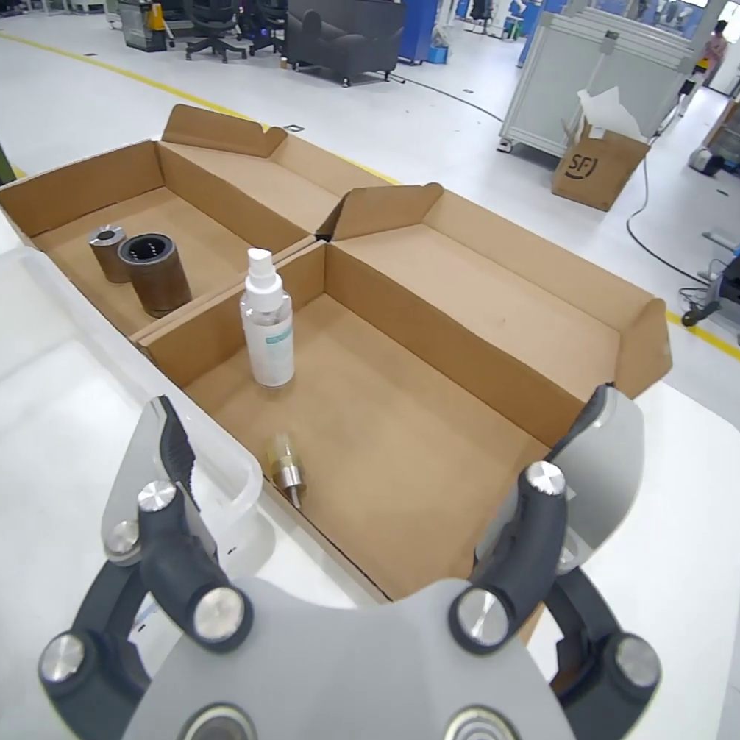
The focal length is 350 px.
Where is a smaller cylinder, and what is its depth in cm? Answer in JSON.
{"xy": [107, 251], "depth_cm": 35.8}
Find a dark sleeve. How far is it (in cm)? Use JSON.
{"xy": [154, 271], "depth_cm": 32.5}
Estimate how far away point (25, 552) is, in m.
0.238
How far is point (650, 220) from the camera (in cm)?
209.0
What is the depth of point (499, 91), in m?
3.522
